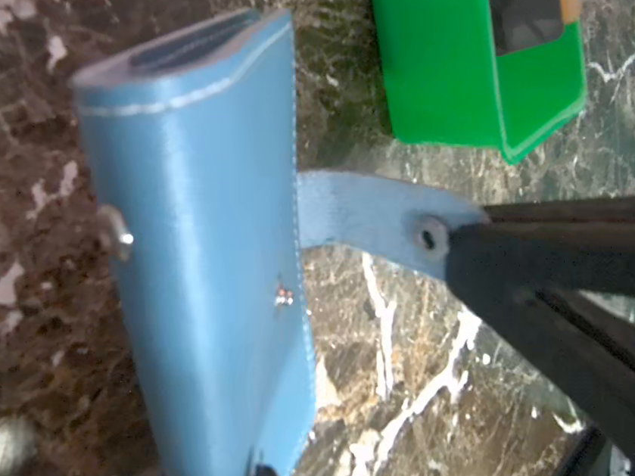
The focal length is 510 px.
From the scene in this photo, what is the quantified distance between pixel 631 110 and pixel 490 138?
1.291 ft

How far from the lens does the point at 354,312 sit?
0.182 meters

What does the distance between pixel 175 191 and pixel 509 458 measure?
0.286 m

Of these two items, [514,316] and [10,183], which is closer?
[10,183]

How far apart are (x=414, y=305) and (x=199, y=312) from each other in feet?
0.542

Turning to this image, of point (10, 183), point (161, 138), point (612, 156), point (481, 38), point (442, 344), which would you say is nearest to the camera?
point (161, 138)

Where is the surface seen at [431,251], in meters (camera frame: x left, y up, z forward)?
(-0.024, -0.002, 0.125)

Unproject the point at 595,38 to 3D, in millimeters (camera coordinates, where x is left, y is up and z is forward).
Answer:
(-193, 136, 407)

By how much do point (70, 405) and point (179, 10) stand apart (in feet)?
0.297

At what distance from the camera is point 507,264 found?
112 millimetres

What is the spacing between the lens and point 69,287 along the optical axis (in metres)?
0.101

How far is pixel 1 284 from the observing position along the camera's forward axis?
0.089 metres

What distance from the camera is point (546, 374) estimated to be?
0.387 ft

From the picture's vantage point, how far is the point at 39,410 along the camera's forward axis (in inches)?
3.81

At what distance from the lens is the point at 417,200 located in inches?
4.87

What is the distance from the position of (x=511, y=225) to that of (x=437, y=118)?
0.076 metres

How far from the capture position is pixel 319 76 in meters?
0.164

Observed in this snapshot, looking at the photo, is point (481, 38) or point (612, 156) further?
point (612, 156)

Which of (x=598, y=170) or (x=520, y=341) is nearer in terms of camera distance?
(x=520, y=341)

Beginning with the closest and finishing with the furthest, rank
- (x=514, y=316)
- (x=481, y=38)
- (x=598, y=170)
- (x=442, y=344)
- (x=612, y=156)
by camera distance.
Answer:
(x=514, y=316)
(x=481, y=38)
(x=442, y=344)
(x=598, y=170)
(x=612, y=156)

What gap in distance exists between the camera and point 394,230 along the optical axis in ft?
0.422

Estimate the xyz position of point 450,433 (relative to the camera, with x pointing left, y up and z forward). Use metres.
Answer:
(-0.054, -0.078, 0.241)

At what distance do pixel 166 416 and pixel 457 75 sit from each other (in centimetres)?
14.0
